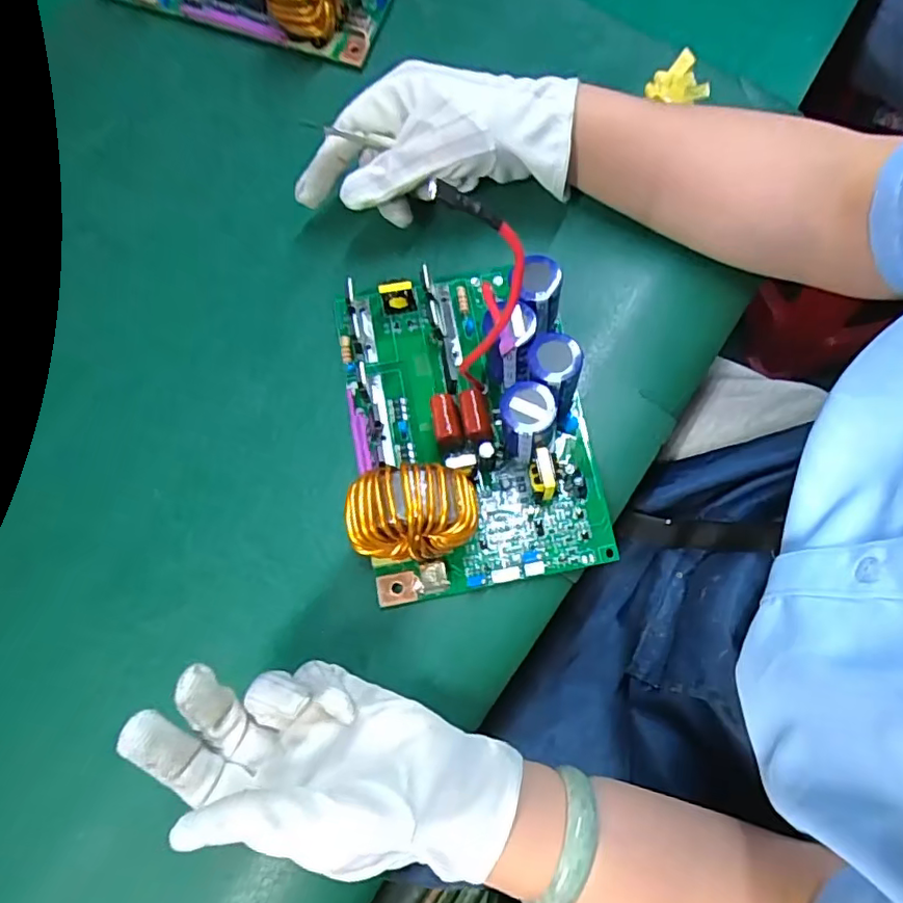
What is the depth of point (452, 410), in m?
0.294
